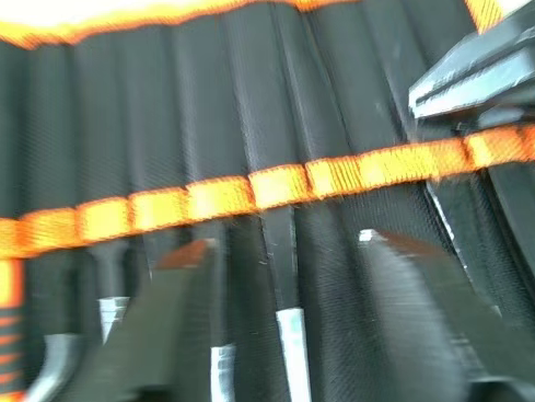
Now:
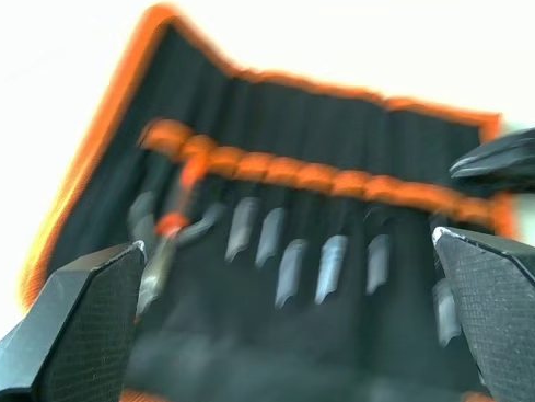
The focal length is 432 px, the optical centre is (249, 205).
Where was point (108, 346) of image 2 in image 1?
on the gripper
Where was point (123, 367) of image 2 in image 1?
on the gripper
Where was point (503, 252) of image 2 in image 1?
on the gripper
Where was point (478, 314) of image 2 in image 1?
on the gripper
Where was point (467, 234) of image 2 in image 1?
on the gripper
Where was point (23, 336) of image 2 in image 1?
on the gripper
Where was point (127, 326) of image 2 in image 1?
on the gripper
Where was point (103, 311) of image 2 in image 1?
on the gripper
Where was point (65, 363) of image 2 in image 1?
on the gripper
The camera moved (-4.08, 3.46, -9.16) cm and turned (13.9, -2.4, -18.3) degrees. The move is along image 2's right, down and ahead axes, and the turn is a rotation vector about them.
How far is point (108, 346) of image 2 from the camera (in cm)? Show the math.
In image 1: it moves with the camera, so can't triangulate
Depth ≈ 8.0 cm
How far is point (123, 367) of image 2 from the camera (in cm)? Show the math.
In image 1: it moves with the camera, so can't triangulate
Depth ≈ 8.9 cm
